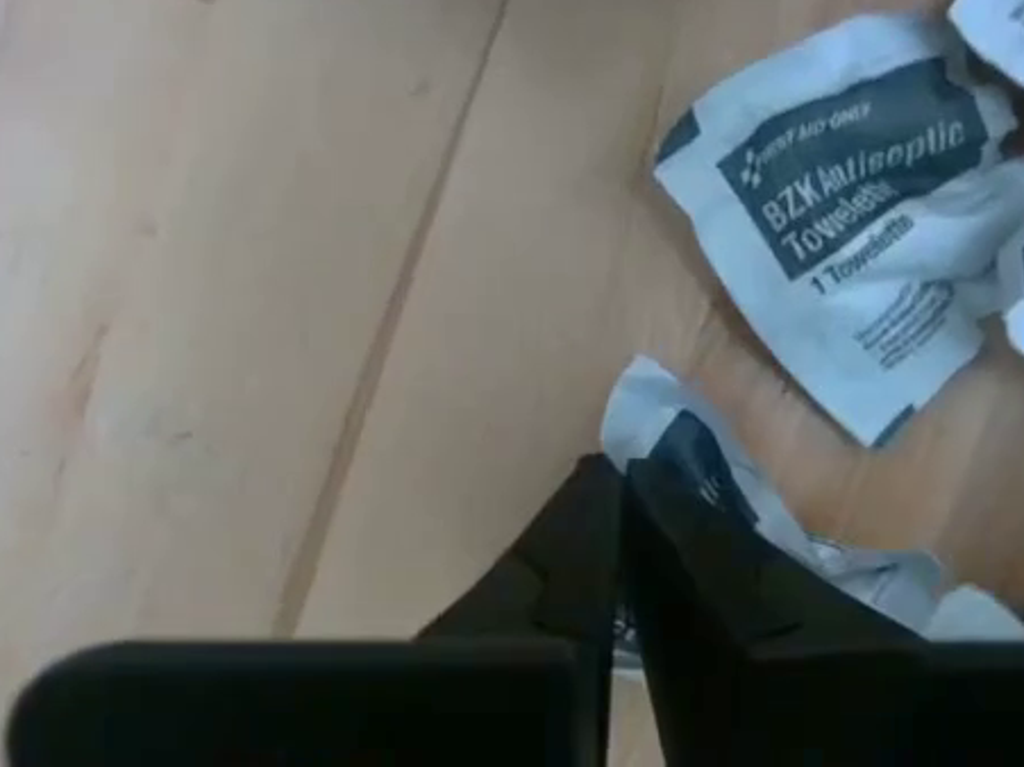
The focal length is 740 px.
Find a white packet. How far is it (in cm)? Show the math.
Pixel: (850, 196)
Endpoints: (756, 64), (979, 336)
Apparent size = √((979 − 756)² + (336 − 64)²) = 352 px
Real size ≈ 4.8 cm
Depth = focal length × real size ÷ apparent size = 740 × 4.8 ÷ 352 = 10.1 cm
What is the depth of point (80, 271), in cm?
11.2
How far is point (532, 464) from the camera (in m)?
0.108
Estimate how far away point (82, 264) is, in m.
0.112
